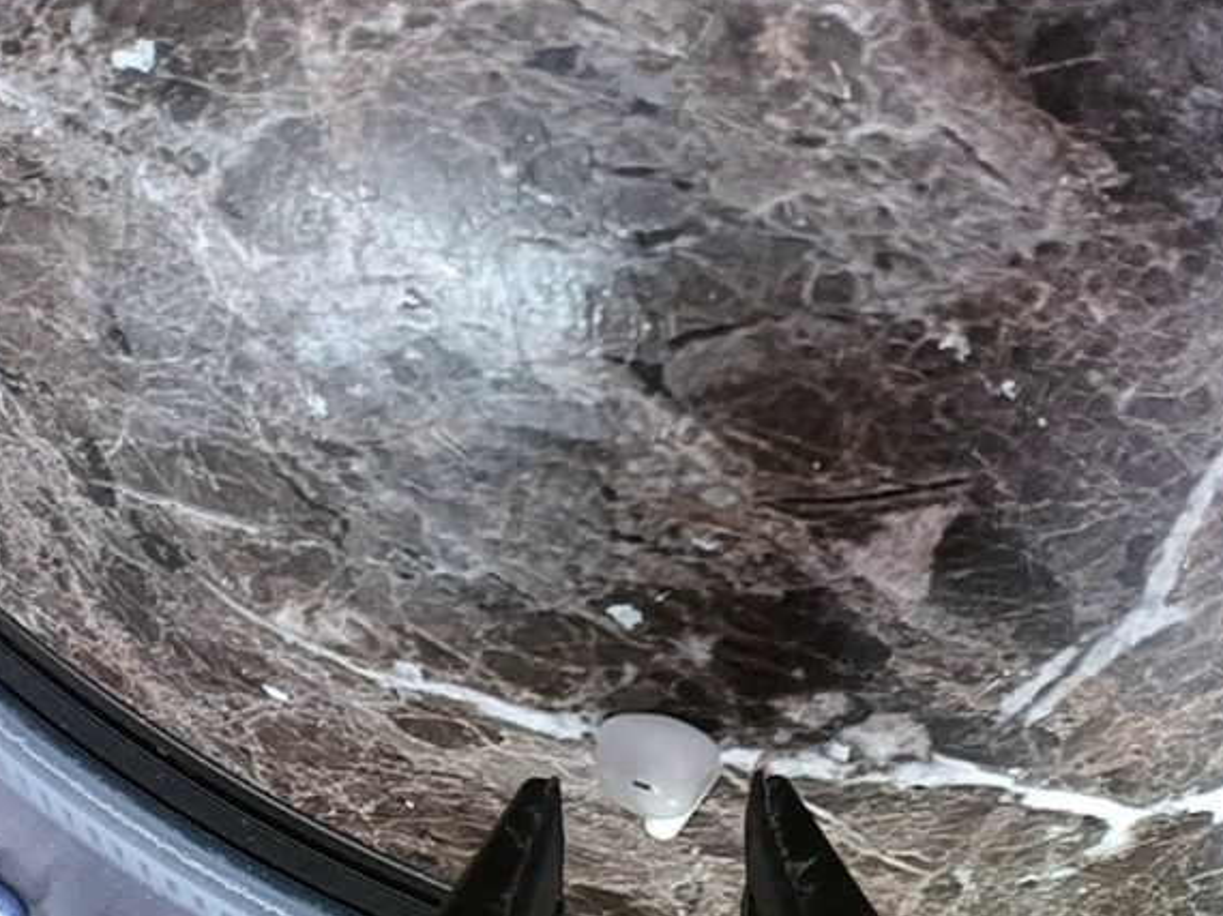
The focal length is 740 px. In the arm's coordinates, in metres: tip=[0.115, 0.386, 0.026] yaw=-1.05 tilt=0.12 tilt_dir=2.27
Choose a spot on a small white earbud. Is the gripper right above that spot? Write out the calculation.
Small white earbud: at (655, 762)
Going straight down, the gripper lands at: (653, 811)
Gap right in the picture ≈ 0.000 m
Gap up in the picture ≈ 0.008 m
Picture right, in the arm's axes = (cos(yaw), sin(yaw)) = (cos(-1.05), sin(-1.05)) = (0.498, -0.867)
Picture up, in the arm's axes = (-sin(yaw), cos(yaw)) = (0.867, 0.498)
Move = gap right · picture right + gap up · picture up = 0.000 · (0.498, -0.867) + 0.008 · (0.867, 0.498) = (0.007, 0.004) m
New position = tip + move = (0.115, 0.386) + (0.007, 0.004) = (0.122, 0.390) m
Length of the move = √(0.007² + 0.004²) = 0.008 m
Lined up (within 0.02 m)? 0.008 < 0.02, so yes
